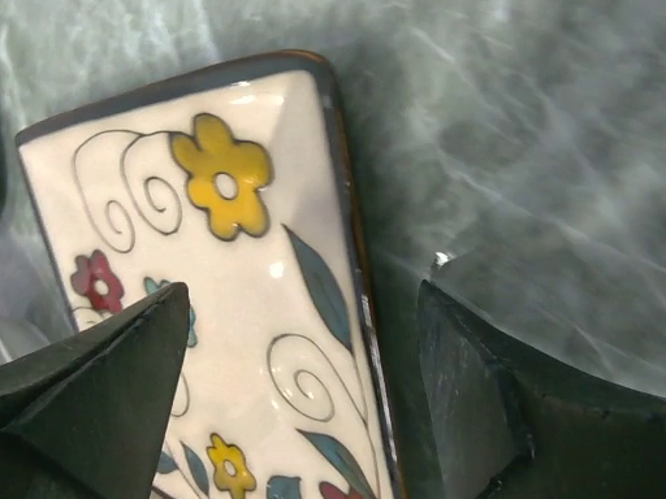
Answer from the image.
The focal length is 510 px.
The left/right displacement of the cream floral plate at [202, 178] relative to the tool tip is 0.04 metres to the left.
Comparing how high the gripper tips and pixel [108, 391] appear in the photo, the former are higher.
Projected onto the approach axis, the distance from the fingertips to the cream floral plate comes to 0.05 metres.
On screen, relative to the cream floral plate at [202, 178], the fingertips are lower.
